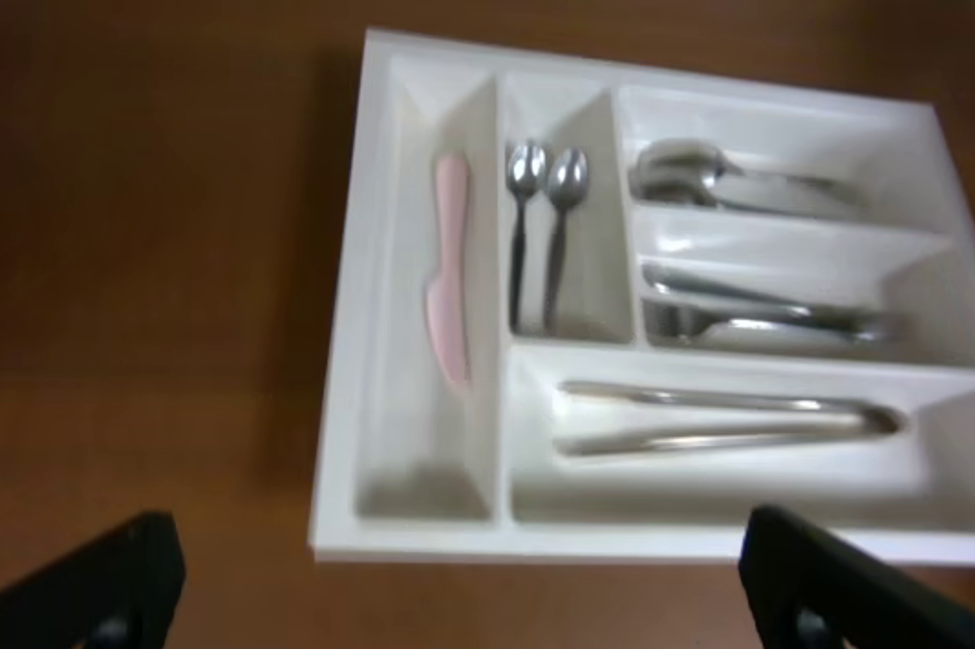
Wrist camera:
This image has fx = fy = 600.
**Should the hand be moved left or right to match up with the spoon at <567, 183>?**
right

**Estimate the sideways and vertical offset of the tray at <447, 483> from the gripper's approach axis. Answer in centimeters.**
left 1.1 centimeters; down 16.2 centimeters

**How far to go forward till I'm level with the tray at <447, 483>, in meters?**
0.204 meters

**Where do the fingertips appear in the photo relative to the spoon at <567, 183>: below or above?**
below

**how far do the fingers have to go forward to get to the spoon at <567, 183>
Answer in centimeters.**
35.9 centimeters

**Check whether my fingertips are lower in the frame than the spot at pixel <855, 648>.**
no

